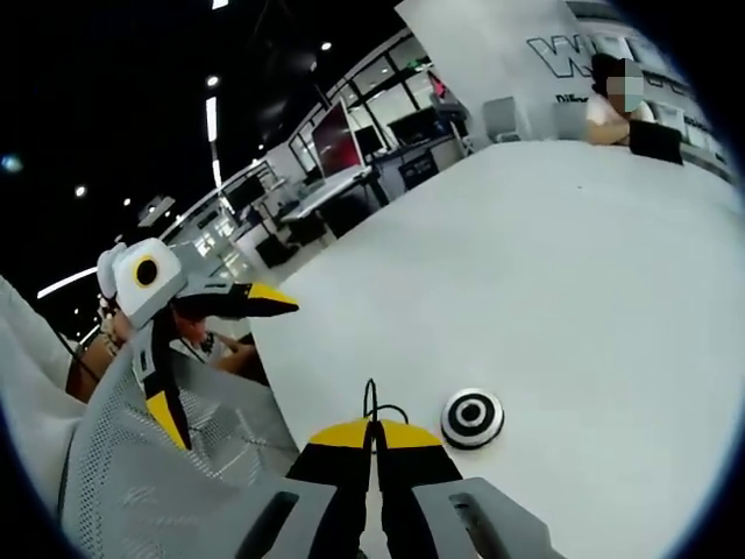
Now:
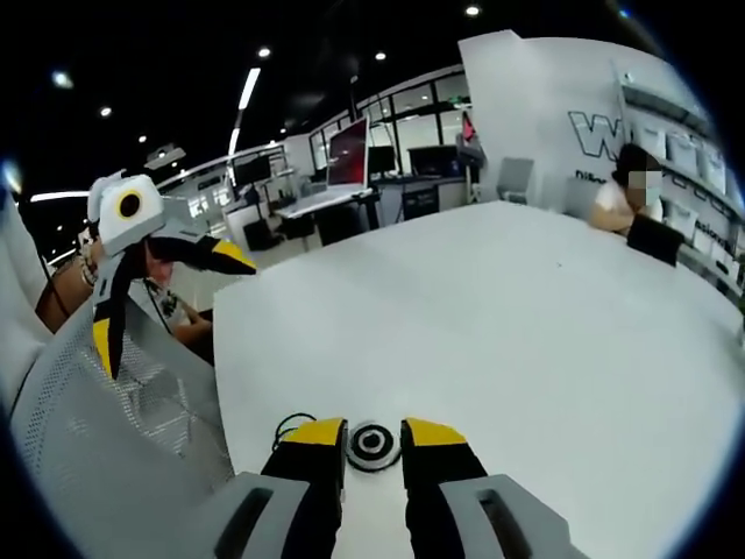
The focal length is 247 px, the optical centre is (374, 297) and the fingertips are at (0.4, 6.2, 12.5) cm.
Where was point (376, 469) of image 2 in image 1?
[480, 444]
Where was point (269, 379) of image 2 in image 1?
[331, 380]
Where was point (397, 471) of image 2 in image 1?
[501, 442]
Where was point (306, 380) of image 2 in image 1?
[373, 369]
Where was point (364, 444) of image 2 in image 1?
[464, 417]
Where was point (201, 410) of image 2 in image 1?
[269, 433]
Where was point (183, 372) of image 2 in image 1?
[239, 402]
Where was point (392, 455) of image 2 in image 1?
[496, 425]
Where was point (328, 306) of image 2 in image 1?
[368, 289]
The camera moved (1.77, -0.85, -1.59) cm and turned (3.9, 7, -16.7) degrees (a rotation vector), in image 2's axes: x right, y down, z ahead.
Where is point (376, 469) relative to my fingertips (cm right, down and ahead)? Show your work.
Match in image 1: (480, 444)
Lens distortion: too large to triangulate
Depth by eye ≈ 14.8 cm
Right of the camera ≈ 0.1 cm
Down from the camera ≈ 12.5 cm
Offset = (right, down, depth) - fingertips = (0.1, 12.5, 14.8) - (0.4, 6.2, 12.5) = (-0.3, 6.3, 2.3) cm
Would closing now pinch that exact spot? no
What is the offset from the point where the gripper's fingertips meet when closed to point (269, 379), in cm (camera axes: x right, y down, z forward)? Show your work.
Match in image 1: (331, 380)
Lens distortion: small
Corrected for the turn = (331, 380) rotated by (-3.9, -7, 16.7) degrees = (272, 381)
Shift in x = 272 - 269 = 3 px, too small to triangulate
Depth by eye ≈ 25.3 cm
Right of the camera ≈ -12.0 cm
Down from the camera ≈ 9.3 cm
Offset = (right, down, depth) - fingertips = (-12.0, 9.3, 25.3) - (0.4, 6.2, 12.5) = (-12.4, 3.1, 12.8) cm
Would closing now pinch that exact spot? no
